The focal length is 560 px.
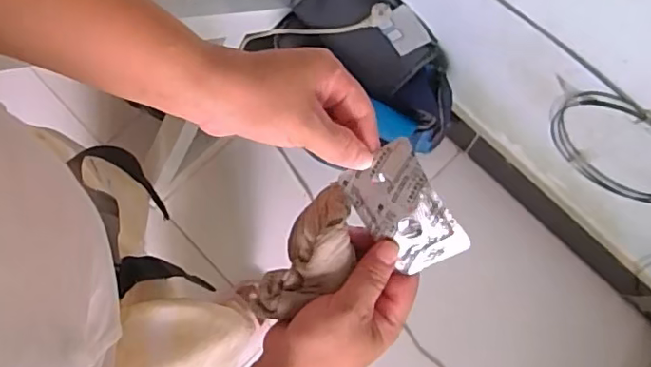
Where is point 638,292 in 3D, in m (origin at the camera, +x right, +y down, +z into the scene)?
(0.624, 0.218, 1.118)

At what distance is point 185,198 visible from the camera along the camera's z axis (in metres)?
1.26

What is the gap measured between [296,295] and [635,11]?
58.0cm

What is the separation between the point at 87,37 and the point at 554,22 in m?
0.69

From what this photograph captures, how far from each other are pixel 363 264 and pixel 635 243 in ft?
2.85

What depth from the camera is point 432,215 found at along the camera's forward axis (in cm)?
34.3

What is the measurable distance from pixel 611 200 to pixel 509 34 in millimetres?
355

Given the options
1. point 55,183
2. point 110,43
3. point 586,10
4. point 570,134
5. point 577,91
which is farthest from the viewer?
point 570,134

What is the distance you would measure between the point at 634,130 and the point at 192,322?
2.206 ft

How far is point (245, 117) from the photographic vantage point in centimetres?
31.4

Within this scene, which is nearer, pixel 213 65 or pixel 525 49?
pixel 213 65

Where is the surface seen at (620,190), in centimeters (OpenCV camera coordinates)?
(50.0, 1.2, 95.4)

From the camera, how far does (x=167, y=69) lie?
0.994 ft

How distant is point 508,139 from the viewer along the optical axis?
1118mm

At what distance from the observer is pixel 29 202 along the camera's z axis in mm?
297

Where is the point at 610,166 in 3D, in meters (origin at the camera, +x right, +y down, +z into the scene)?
(0.473, -0.027, 0.934)

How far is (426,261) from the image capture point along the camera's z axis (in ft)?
1.19

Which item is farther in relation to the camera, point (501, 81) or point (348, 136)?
point (501, 81)

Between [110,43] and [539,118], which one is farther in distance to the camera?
[539,118]

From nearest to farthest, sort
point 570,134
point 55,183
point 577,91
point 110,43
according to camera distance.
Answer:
point 110,43
point 55,183
point 577,91
point 570,134

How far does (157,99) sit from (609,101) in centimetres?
71.2

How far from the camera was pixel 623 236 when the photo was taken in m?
1.04

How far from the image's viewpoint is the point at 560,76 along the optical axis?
86.4cm
